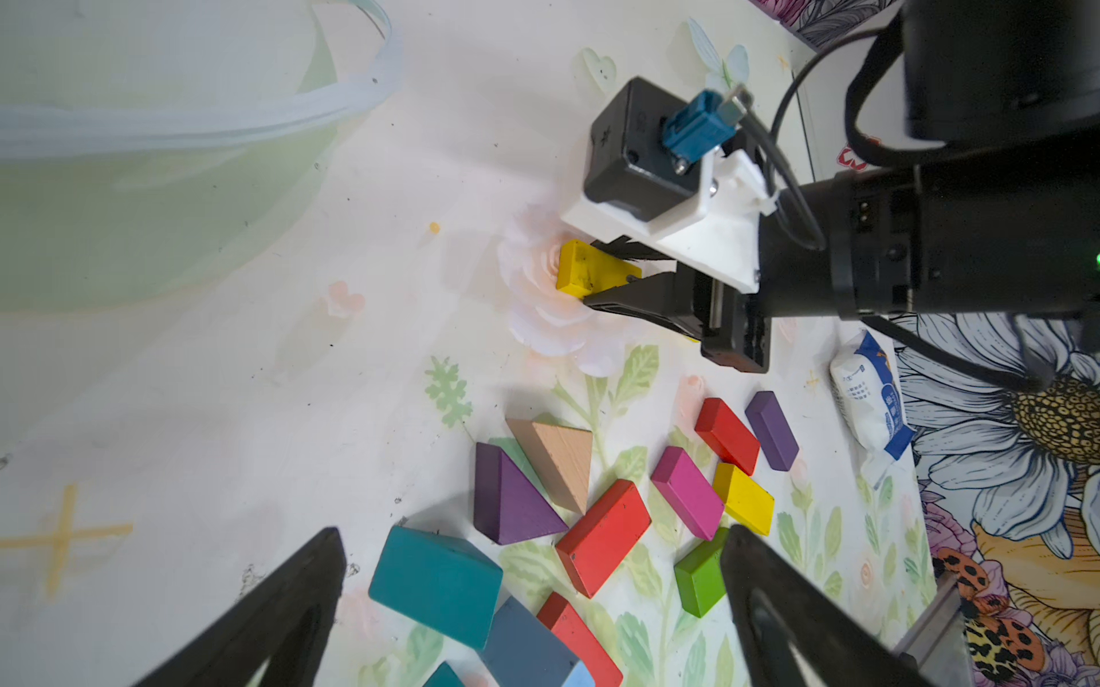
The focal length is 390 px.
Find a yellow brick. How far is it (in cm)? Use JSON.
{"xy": [750, 504], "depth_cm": 30.6}
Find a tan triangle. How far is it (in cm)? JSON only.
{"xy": [556, 447], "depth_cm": 20.1}
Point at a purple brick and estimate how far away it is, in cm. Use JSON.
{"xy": [765, 416], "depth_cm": 33.3}
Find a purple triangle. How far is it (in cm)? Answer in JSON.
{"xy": [513, 513], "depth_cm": 18.3}
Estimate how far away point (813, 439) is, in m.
0.397
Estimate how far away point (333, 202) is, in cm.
18.8
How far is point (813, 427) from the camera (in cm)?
40.0
